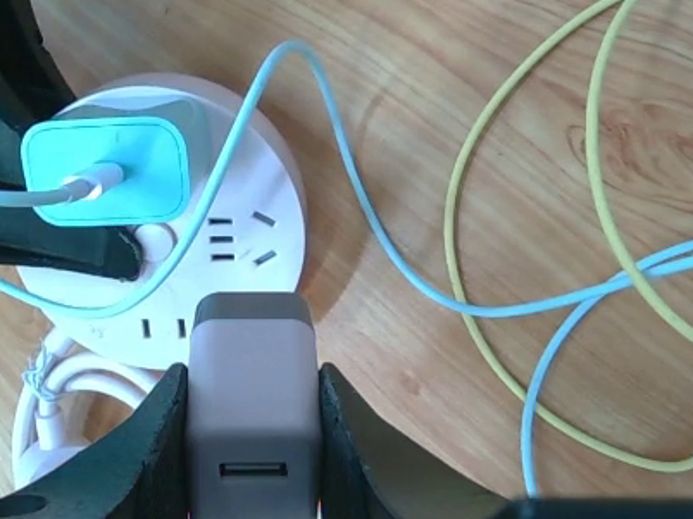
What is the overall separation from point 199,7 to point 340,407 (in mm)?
203

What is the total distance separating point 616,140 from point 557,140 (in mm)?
17

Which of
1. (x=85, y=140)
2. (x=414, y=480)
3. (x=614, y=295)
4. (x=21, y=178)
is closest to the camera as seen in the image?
(x=414, y=480)

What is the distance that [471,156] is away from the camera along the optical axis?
229 mm

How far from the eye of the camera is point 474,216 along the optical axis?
229 mm

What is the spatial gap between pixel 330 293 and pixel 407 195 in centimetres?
4.5

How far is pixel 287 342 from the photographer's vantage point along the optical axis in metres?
0.13

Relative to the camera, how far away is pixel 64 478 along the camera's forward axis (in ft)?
0.26

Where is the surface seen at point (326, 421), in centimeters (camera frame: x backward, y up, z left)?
(-11.8, -2.9, 0.4)

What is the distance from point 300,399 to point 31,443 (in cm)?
20.0

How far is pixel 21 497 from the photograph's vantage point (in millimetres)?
72

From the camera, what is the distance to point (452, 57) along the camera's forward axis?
0.23m

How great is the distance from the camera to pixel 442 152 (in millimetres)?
233

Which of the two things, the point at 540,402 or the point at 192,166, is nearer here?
the point at 192,166

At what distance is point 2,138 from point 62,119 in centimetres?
4.2

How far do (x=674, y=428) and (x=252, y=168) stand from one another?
151mm

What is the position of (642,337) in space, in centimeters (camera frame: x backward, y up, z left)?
(-21.3, -2.4, -8.9)

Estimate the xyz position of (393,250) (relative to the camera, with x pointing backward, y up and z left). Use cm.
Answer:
(-23.7, 0.3, -1.6)

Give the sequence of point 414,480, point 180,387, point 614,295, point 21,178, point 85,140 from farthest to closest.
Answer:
point 614,295 > point 21,178 > point 85,140 > point 180,387 > point 414,480

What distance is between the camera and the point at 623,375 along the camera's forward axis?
0.21 metres

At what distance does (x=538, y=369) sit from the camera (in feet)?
0.72

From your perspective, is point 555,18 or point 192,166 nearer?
point 192,166
